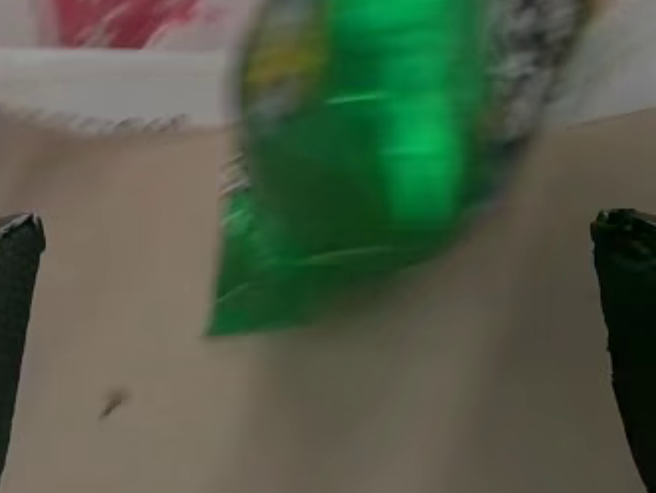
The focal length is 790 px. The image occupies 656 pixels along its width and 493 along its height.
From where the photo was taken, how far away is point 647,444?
0.091m

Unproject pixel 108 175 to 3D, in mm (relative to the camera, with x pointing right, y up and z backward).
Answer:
(-70, 23, -244)

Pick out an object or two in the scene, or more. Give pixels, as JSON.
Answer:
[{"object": "packet", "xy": [428, 20]}]

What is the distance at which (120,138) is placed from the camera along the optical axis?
252 mm

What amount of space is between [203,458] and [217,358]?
23 mm

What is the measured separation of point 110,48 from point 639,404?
192 millimetres

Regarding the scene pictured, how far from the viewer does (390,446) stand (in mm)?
159

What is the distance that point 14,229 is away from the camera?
91 mm

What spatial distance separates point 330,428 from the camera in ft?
0.548

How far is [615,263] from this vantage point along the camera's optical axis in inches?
3.83

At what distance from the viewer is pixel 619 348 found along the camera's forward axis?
9.7 cm

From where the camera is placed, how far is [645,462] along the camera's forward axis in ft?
0.299

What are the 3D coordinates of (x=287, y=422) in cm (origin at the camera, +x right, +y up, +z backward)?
(-0.9, -3.7, -17.2)
